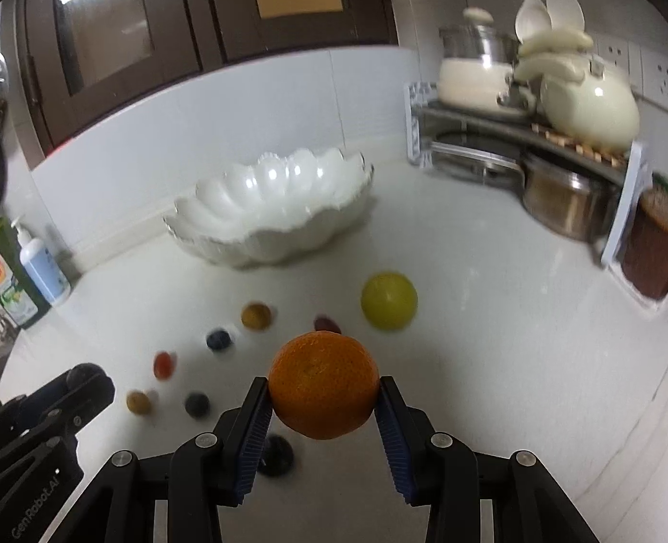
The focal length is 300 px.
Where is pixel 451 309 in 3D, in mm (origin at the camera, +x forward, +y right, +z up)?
(256, 108, -32)

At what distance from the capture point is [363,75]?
465 mm

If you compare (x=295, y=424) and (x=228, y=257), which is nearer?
(x=295, y=424)

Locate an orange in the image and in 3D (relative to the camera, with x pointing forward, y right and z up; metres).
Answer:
(325, 386), at (0.098, -0.003, -0.040)

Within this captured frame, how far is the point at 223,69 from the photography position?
385 millimetres

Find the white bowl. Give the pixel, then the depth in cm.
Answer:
(269,213), 44.0 cm

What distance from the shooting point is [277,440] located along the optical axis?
0.160 meters

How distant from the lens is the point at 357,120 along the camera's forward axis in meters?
0.517

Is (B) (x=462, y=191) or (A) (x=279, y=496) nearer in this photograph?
(A) (x=279, y=496)

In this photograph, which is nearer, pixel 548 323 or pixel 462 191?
pixel 548 323

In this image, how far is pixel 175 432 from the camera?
187 mm

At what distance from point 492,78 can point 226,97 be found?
41.5 centimetres

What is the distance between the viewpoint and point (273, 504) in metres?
0.142

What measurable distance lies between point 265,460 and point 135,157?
0.504 m

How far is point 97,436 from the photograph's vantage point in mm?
180

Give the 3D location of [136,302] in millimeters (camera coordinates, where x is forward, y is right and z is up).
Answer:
(332, -264, -35)

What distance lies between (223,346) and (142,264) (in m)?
0.277

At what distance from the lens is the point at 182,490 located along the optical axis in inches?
1.91

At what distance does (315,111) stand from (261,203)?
0.198 meters
